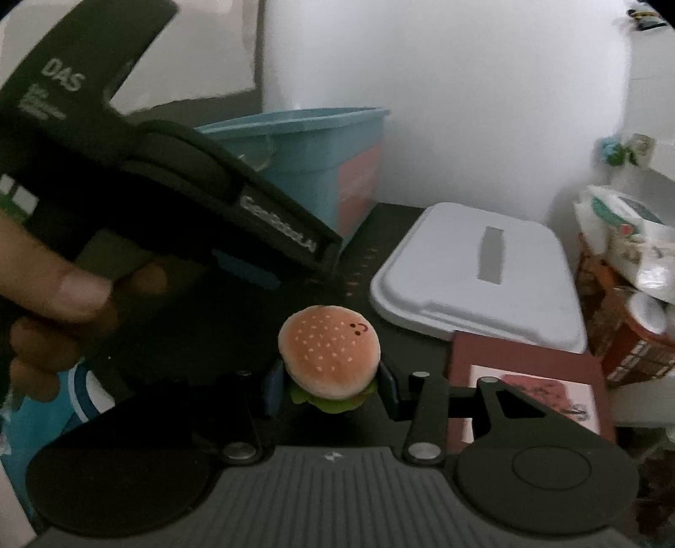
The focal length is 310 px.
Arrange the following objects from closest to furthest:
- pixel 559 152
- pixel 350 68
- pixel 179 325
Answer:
pixel 179 325
pixel 559 152
pixel 350 68

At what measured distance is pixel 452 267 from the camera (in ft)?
0.935

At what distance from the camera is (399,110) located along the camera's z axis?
421 mm

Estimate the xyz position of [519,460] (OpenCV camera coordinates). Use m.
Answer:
(0.037, 0.035, 0.047)

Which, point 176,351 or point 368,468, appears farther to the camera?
point 176,351

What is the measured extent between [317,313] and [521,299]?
0.667 ft

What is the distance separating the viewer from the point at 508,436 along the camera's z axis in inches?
2.22

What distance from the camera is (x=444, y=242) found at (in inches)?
12.85

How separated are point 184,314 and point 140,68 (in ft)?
0.908

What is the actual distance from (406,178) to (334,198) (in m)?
0.257

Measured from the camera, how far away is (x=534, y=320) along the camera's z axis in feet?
0.712

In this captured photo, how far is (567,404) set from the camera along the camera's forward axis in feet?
0.410

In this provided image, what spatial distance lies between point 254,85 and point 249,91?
0.075 feet

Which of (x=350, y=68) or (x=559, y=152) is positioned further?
(x=350, y=68)

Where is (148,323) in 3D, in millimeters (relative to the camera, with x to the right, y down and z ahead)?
(-173, 37, 257)

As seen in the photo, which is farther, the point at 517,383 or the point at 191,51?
the point at 191,51

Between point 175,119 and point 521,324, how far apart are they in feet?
1.358

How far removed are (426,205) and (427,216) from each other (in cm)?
11.1

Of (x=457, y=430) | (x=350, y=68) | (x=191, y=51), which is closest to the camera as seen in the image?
(x=457, y=430)

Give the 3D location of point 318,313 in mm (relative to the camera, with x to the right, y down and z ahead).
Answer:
(-6, 12, 131)

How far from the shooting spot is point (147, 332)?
0.813ft

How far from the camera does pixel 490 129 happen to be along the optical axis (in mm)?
380

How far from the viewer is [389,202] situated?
517 mm
